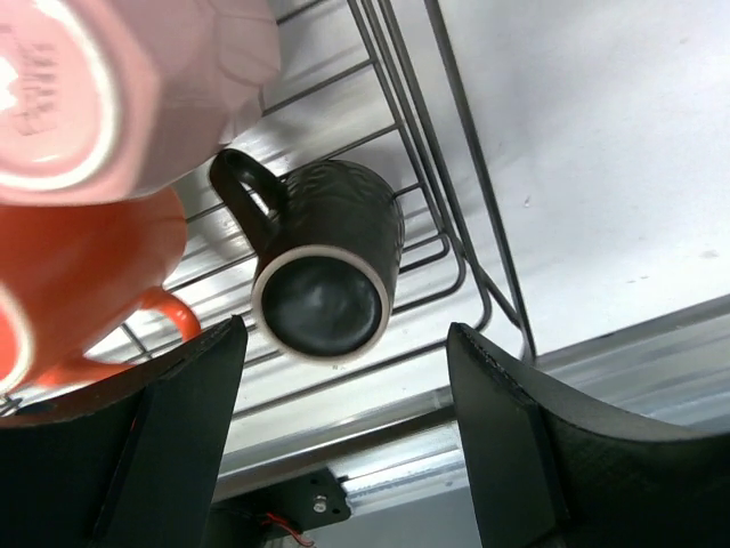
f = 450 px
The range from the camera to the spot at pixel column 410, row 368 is 307 mm.
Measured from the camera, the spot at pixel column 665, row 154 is 235 mm away.
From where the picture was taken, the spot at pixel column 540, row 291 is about 276 mm away.
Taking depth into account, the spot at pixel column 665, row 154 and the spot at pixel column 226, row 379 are 245 mm apart.
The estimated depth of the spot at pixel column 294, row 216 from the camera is 171 mm.
